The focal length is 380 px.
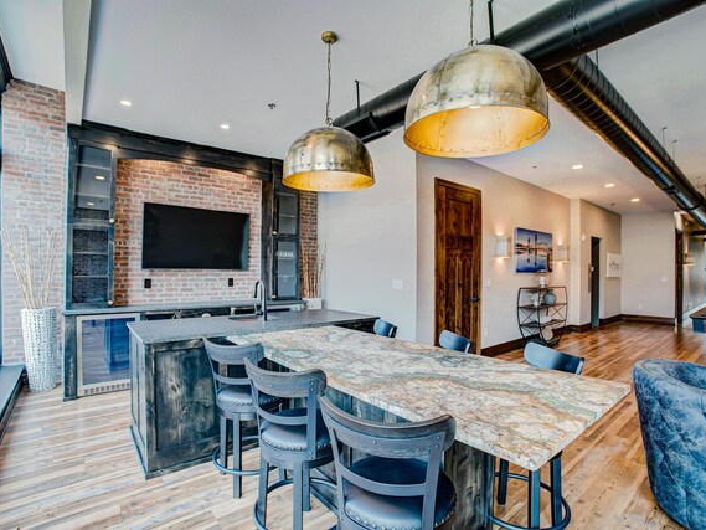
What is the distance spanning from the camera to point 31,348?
4030 mm

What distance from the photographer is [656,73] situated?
10.5 ft

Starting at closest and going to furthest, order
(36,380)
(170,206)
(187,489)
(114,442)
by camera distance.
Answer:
(187,489) < (114,442) < (36,380) < (170,206)

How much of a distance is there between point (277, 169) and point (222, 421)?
4.16 metres

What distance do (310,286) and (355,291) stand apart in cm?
91

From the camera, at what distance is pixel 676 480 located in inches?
84.0

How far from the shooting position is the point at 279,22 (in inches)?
99.0

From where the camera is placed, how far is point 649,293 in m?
10.1

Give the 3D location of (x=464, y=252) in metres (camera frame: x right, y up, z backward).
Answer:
(1.65, 0.18, -5.60)

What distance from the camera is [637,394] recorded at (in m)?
2.42

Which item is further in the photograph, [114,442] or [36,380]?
[36,380]

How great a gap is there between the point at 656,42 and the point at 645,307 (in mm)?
9627

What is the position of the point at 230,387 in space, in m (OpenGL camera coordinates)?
(-0.78, -0.78, -2.39)

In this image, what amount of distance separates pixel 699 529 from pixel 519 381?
145 cm

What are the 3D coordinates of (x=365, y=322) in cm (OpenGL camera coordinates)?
(12, -57, -376)

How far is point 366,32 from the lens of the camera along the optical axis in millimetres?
2612

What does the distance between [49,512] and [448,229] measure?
189 inches

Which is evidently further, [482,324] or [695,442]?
[482,324]

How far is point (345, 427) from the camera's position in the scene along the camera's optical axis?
3.96 feet

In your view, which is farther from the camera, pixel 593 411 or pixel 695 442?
pixel 695 442

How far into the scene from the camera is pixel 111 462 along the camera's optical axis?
2.73 metres

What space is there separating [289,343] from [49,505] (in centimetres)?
167

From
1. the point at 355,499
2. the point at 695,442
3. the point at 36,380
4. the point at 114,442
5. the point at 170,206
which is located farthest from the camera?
the point at 170,206
